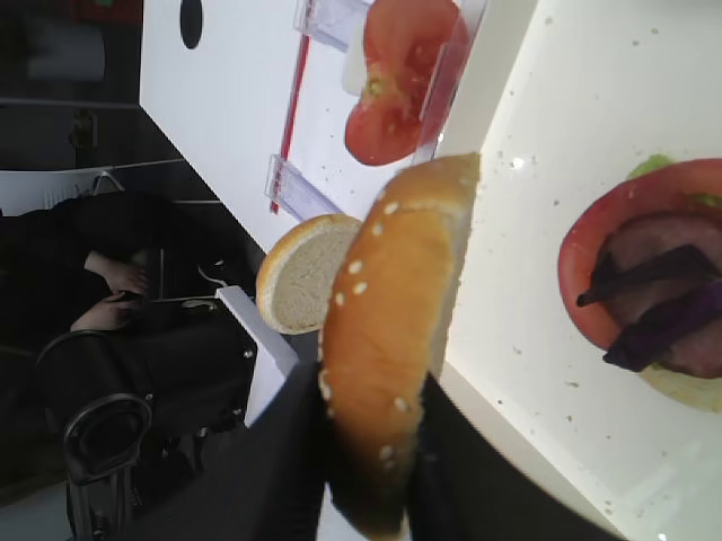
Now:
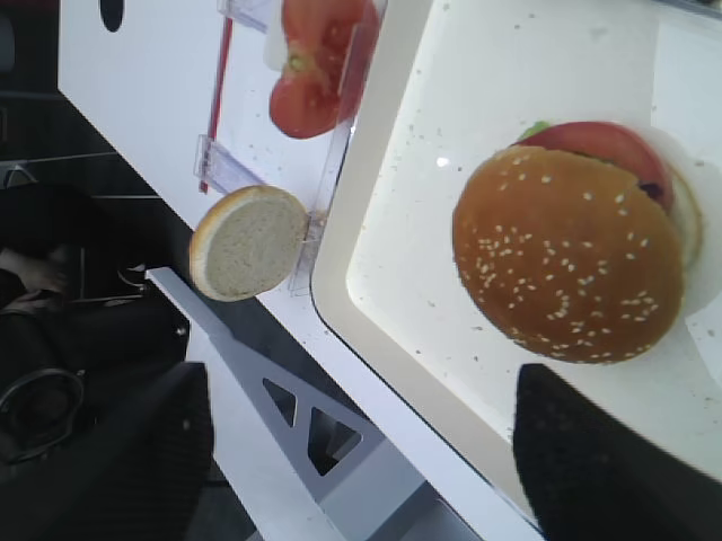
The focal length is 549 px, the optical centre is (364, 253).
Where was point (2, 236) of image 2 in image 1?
[89, 239]
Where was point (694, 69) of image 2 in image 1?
out of view
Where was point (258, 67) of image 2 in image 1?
[335, 87]
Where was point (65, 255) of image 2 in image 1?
[146, 258]
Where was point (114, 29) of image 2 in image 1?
[192, 47]
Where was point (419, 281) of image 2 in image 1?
[504, 324]
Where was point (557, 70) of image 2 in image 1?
[685, 94]
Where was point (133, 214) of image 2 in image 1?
[209, 220]
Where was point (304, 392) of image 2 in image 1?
hidden
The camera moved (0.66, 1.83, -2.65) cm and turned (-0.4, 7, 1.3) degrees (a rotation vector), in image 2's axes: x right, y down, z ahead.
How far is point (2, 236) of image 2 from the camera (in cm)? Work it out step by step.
In image 1: (89, 239)
Lens distortion: small
With the camera's turn undone = (89, 239) rotated by (0.4, -7, -1.3) degrees = (-1, 241)
Parallax in y = 241 − 236 = 5 px, too small to triangulate
Depth by eye ≈ 158.9 cm
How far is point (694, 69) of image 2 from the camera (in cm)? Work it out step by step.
In image 1: out of view, so can't triangulate
Depth by eye ≈ 21.3 cm
